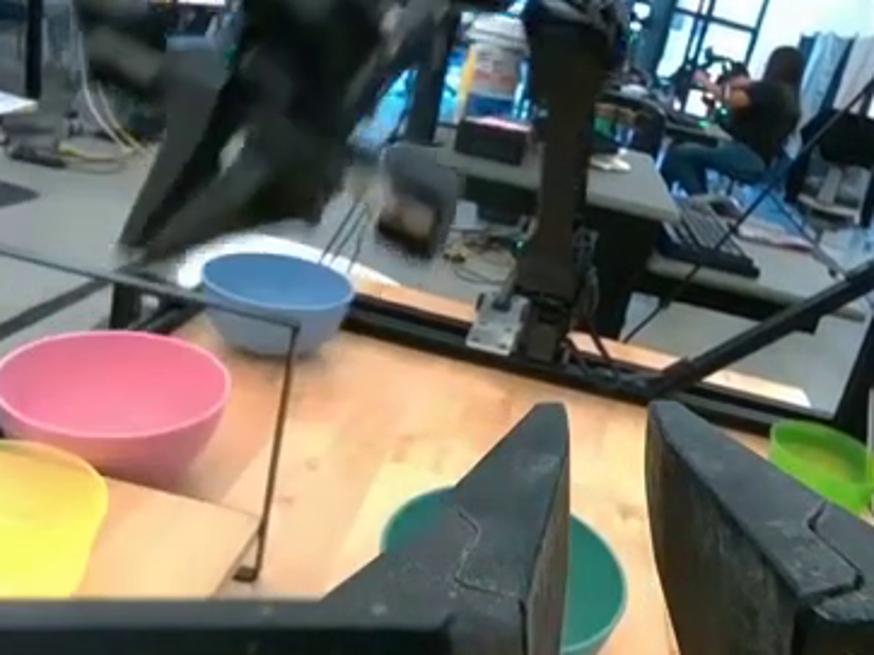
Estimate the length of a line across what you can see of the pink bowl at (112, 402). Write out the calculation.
Real size ≈ 14.8 cm
Edges: (7, 354), (212, 432)
Size in pixels = √((212 - 7)² + (432 - 354)²) = 219 px
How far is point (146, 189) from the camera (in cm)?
30.3
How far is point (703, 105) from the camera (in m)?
3.699
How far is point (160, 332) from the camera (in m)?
0.768
